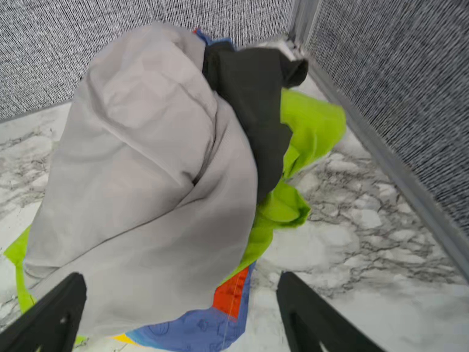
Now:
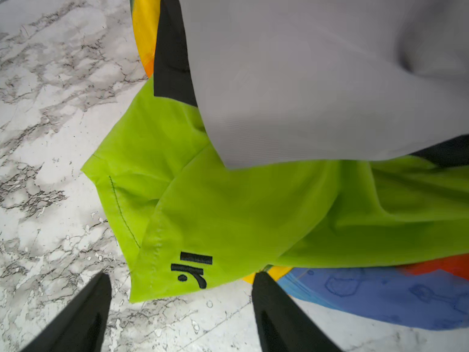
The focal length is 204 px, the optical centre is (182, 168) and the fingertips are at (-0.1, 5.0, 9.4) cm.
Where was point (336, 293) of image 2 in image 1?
[157, 333]
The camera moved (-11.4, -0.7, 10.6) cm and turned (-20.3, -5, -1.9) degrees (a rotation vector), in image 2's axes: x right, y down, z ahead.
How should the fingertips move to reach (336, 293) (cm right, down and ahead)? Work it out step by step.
Same point in image 1: (157, 333)
Lens distortion: small
With the camera's turn undone = (157, 333) rotated by (20.3, 5, 1.9) degrees = (175, 236)
Shift in x = 175 − 336 = -161 px
Pixels from centre = 175 − 182 = -7 px
Depth = (focal length × move right − pixels from centre × move ahead) ÷ shift = (204 × (-11.4) − (-7) × 10.6) ÷ (-161) = (-2325.6 − (-74.2)) ÷ (-161) = -2251.4 ÷ (-161) = 14.0 cm
Right of the camera ≈ 10.6 cm
Down from the camera ≈ 8.0 cm
From the fingertips = (right, down, depth) − fingertips = (10.6, 8.0, 14.0) − (-0.1, 5.0, 9.4) = (10.7, 3.0, 4.6) cm
Between the fingers? no
